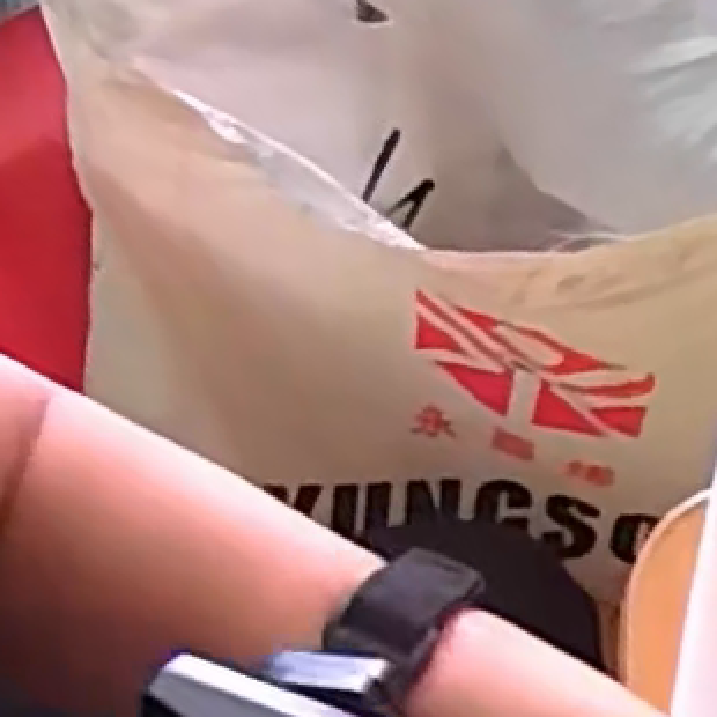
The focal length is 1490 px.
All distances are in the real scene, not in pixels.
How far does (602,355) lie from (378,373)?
143mm

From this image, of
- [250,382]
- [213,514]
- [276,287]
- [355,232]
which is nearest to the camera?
[213,514]

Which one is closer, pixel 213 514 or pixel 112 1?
pixel 213 514

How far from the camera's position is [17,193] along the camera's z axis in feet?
2.68

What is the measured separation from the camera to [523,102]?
85.5 centimetres

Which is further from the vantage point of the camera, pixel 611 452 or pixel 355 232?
pixel 611 452

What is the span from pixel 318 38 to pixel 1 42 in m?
0.18

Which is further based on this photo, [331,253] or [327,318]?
[327,318]

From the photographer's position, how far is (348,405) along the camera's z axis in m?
0.78

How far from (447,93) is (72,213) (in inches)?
9.18

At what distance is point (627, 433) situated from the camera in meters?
0.70

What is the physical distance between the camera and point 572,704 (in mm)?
358

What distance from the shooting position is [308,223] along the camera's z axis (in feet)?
2.08

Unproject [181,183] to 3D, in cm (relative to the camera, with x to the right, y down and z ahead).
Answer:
(-7.8, -7.7, 65.5)

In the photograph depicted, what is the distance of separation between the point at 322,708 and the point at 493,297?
0.30 meters

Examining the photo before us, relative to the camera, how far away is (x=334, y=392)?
772 millimetres

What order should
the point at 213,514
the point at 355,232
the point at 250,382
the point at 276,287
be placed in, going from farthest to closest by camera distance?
the point at 250,382, the point at 276,287, the point at 355,232, the point at 213,514

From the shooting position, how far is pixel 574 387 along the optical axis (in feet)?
2.21

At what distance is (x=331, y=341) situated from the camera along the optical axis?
0.74 m

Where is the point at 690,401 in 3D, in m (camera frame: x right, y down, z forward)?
(0.154, 0.020, 0.691)

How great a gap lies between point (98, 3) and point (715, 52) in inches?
12.79

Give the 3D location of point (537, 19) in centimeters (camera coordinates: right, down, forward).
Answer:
(9.9, -18.8, 81.9)

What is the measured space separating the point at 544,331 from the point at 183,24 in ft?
1.13
